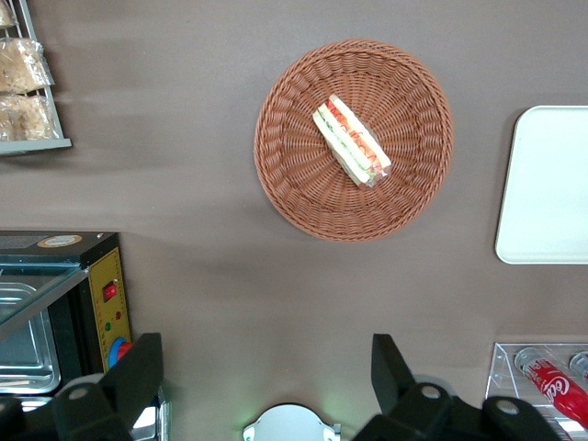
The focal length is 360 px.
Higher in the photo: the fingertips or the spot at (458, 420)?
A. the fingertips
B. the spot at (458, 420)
A
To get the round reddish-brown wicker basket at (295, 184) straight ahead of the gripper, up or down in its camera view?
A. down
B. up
B
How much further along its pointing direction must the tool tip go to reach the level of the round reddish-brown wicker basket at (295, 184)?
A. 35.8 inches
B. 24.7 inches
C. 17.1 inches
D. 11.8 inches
C
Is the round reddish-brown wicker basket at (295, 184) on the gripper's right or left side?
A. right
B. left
A
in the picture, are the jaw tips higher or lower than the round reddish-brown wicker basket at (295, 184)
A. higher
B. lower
B
